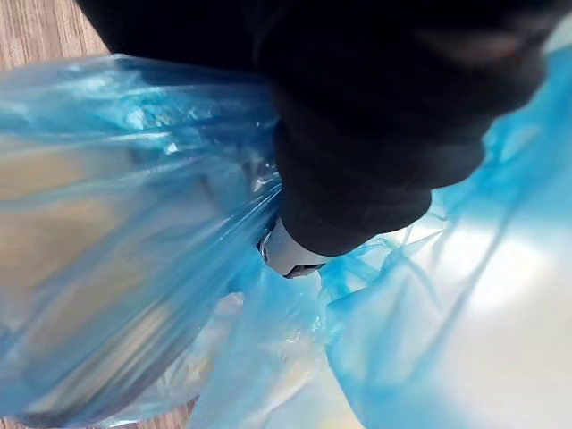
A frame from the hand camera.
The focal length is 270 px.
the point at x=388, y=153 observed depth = 6 cm
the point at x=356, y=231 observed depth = 9 cm
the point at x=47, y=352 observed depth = 15 cm
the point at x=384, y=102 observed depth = 10 cm
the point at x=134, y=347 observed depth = 16 cm
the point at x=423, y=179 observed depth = 7 cm
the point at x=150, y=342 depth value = 17 cm
